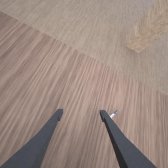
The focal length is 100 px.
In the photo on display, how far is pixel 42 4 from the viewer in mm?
1032

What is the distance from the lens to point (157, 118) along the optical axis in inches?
8.38

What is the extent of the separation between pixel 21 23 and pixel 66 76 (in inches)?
5.30

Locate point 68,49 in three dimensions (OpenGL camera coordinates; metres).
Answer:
(-0.033, 0.071, -0.196)

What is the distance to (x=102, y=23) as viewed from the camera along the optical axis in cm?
127.0

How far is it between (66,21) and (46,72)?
1132 mm

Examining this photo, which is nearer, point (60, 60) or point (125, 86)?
point (60, 60)

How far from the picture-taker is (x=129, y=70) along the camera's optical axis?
3.704ft

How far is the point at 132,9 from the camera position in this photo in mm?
1695

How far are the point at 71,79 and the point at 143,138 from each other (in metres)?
0.17

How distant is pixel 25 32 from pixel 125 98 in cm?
23.6

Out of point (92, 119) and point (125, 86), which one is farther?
point (125, 86)

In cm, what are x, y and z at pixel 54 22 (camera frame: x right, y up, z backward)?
(-31.2, 64.1, -99.7)

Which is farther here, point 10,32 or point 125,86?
point 125,86

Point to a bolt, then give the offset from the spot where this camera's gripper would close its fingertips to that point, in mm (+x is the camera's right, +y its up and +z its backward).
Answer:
(114, 113), offset (59, -13, -30)

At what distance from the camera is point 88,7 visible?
128.0 cm

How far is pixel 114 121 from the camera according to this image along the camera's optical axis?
0.18 metres

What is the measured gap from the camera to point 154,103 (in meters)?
0.23
